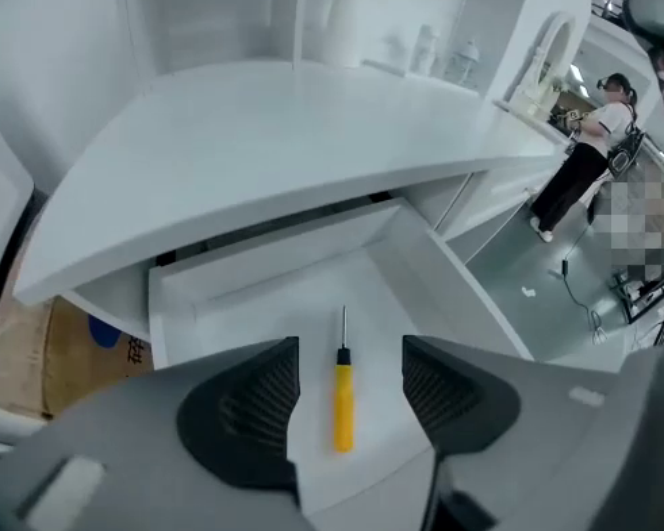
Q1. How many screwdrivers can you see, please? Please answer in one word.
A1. One

Q2. Measured from the camera, is the open white drawer located at <223, 293> farther than the surface at <334, 196>?
A2. Yes

Q3. depth of the screwdriver located at <341, 399>
Measure in inches. Roughly is fine.
A3. 8 in

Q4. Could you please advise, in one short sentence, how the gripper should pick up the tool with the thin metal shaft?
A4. Please grip it gently but firmly around its handle, keeping the metal tip clear of anything it could scratch.

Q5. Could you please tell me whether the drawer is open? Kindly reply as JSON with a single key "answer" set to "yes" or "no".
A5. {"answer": "yes"}

